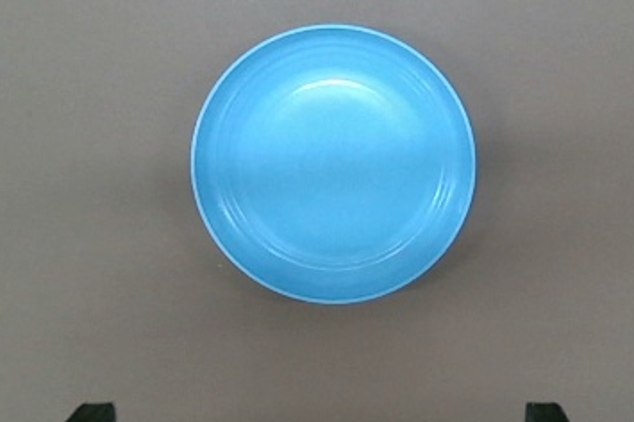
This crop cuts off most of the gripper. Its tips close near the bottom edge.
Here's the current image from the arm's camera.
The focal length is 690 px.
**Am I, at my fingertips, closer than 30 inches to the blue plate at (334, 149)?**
Yep.

